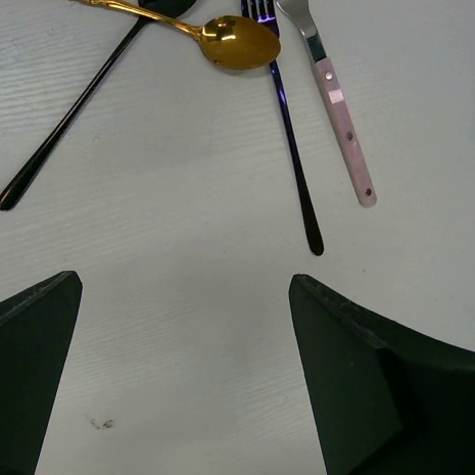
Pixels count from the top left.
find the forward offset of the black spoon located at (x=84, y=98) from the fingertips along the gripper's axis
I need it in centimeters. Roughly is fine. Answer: around 15 cm
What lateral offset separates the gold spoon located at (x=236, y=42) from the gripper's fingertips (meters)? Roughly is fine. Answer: right 0.03 m
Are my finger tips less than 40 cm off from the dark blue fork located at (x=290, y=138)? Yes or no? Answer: yes
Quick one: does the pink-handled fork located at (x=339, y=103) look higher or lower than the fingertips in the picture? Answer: higher
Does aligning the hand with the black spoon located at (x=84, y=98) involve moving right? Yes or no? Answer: no
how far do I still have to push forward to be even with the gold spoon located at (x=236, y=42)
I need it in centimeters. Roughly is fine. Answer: around 18 cm
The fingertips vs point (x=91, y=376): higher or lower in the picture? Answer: higher
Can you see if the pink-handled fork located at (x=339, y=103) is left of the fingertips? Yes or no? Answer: no
